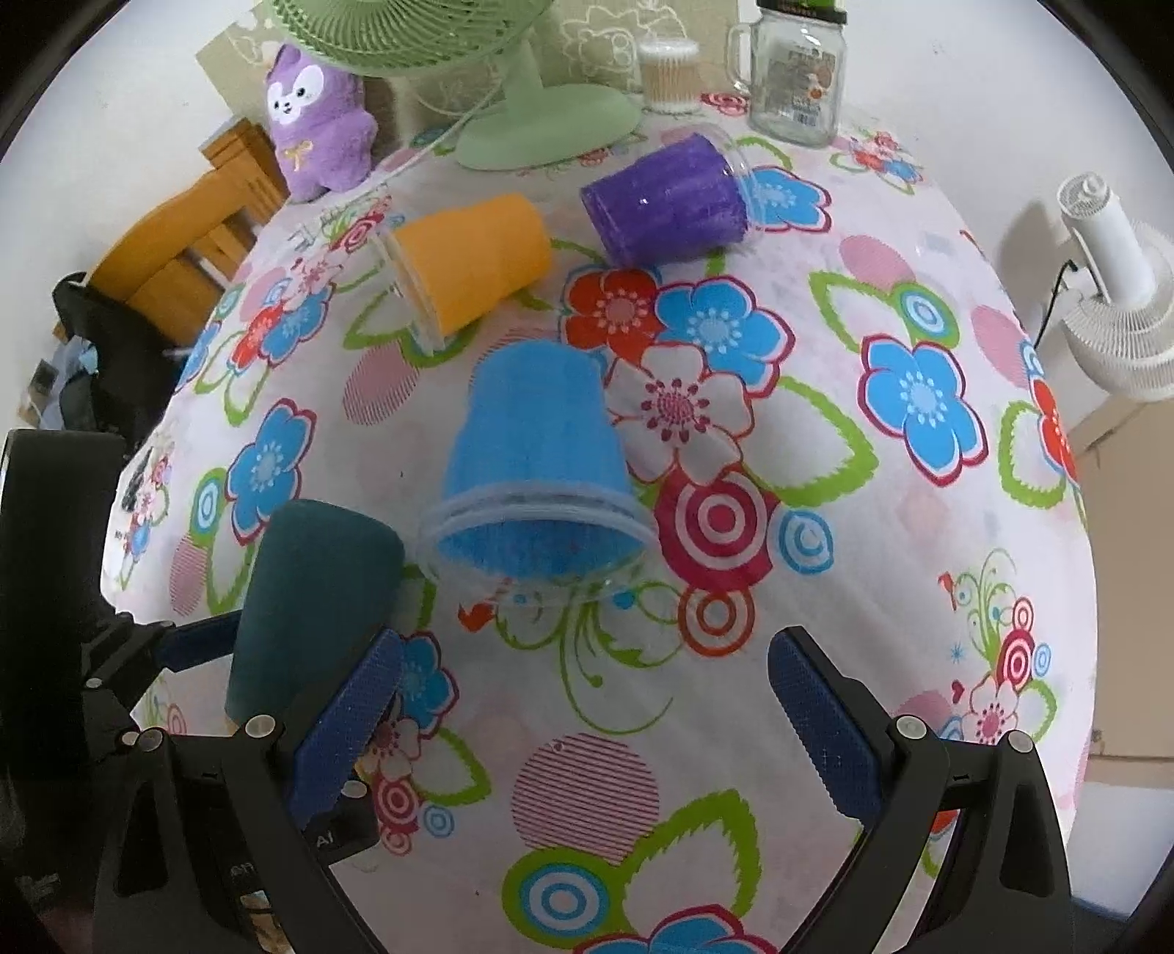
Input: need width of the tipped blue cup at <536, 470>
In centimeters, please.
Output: about 5.9 cm
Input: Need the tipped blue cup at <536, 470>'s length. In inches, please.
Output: about 3.5 in
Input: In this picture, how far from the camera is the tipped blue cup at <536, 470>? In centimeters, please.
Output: about 12.0 cm
